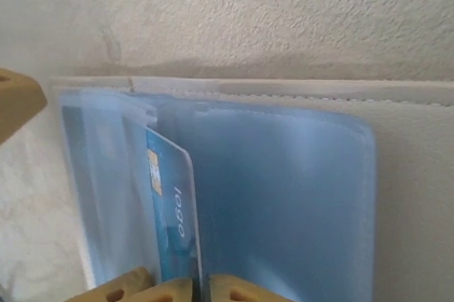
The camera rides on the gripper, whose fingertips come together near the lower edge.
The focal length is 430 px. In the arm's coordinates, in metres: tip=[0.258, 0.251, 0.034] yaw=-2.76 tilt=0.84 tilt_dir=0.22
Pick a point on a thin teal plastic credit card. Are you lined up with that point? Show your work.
Thin teal plastic credit card: pixel (173, 211)
Spot straight below the gripper: (263, 259)
Gap right in the picture ≈ -0.021 m
Gap up in the picture ≈ 0.009 m
Picture right, in the arm's axes = (cos(yaw), sin(yaw)) = (cos(-2.76), sin(-2.76)) = (-0.928, -0.372)
Picture up, in the arm's axes = (-sin(yaw), cos(yaw)) = (0.372, -0.928)
Move = gap right × picture right + gap up × picture up = -0.021 × (-0.928, -0.372) + 0.009 × (0.372, -0.928) = (0.023, -0.001) m
Goal = tip + move = (0.258, 0.251) + (0.023, -0.001) = (0.281, 0.250) m
Length of the move = √(0.023² + (-0.001)²) = 0.023 m
Lined up (within 0.02 m)? 0.023 ≥ 0.02, so no
